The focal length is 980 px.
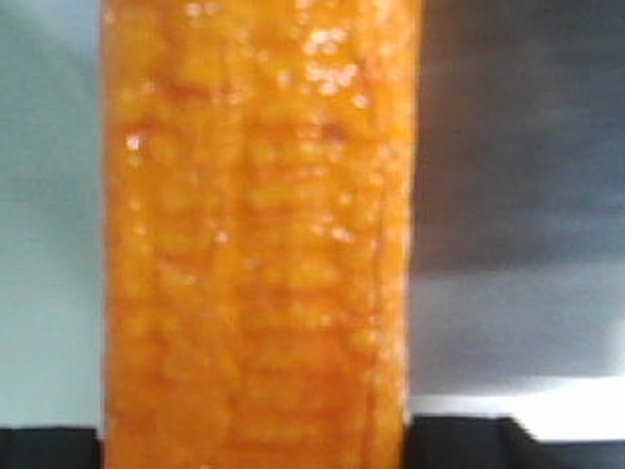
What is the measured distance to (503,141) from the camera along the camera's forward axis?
16.7 centimetres

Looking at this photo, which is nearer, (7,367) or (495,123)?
(495,123)

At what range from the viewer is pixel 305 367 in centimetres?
10.0

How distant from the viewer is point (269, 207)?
0.320 ft

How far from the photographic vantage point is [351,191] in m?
0.10

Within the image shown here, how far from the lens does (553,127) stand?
0.17 m

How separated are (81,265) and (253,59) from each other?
0.12m

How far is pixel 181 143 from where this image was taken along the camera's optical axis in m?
0.10

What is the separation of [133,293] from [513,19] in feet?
0.30

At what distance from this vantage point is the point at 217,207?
9.8 centimetres

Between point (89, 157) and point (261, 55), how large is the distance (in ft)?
0.38

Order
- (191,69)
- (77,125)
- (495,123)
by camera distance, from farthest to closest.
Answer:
1. (77,125)
2. (495,123)
3. (191,69)

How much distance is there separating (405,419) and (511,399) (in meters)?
0.08

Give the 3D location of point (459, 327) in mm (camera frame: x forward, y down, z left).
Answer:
(181, 17, -26)

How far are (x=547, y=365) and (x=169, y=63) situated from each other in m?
0.11

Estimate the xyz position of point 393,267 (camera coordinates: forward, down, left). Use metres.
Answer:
(0.105, 0.003, -0.008)

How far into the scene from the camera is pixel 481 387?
0.602ft

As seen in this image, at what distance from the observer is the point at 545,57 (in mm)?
164

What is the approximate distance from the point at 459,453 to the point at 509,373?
2.95 inches

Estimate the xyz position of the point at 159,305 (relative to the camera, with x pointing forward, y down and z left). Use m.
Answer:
(0.100, 0.007, 0.016)

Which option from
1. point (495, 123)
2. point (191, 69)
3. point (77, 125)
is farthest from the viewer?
point (77, 125)

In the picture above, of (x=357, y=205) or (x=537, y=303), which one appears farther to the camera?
(x=537, y=303)

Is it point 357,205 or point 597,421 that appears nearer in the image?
point 357,205
